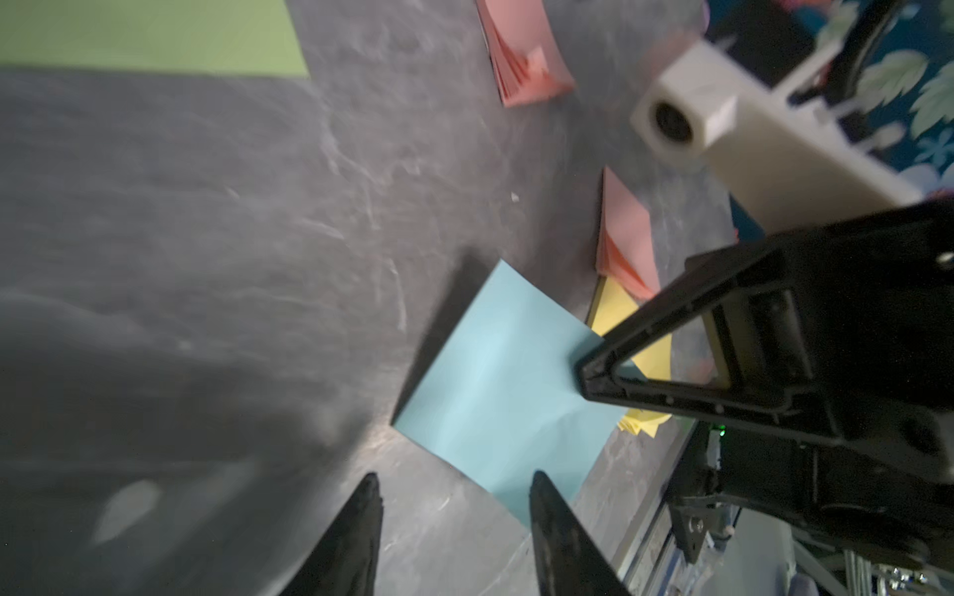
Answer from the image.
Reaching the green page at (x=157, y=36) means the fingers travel 0.080 m left, 0.107 m up and 0.045 m forward.
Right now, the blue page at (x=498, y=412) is 0.044 m from the gripper tips.
